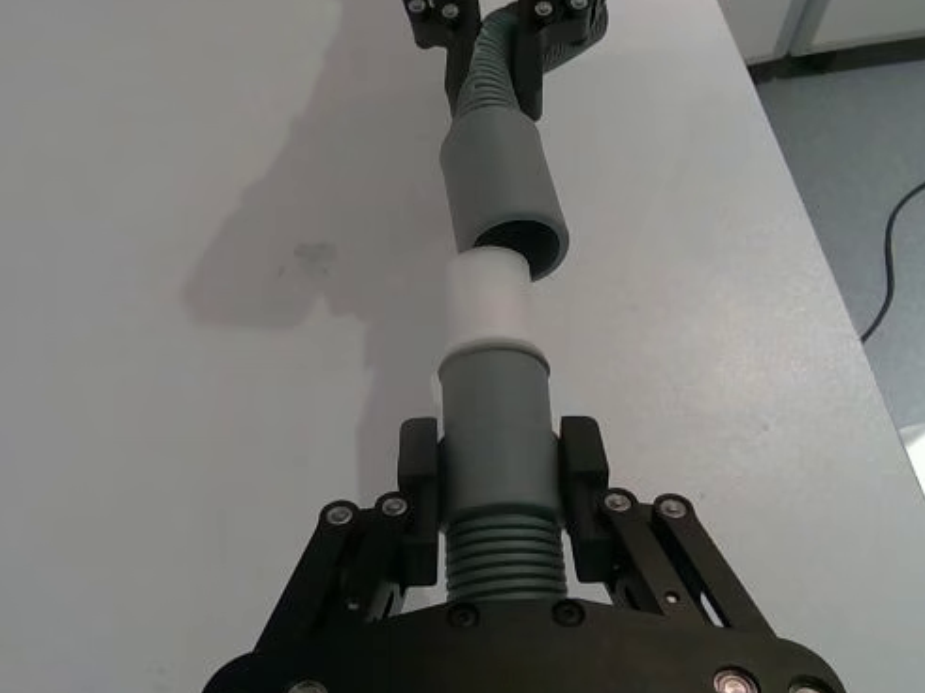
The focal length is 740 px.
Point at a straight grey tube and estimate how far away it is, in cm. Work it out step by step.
Position in the image: (502, 177)
Endpoints: (441, 161), (540, 137)
Span in pixels = √((540 - 441)² + (161 - 137)²) = 102 px
Real span ≈ 2.8 cm
Distance = focal length × real span / span in pixels = 740 × 2.8 / 102 = 20.3 cm
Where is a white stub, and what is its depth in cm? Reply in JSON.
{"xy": [486, 304], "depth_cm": 17.7}
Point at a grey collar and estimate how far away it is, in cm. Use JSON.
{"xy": [494, 415], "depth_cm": 16.4}
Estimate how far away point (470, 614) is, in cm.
12.2
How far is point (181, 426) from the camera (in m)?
0.277
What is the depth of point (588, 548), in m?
0.151
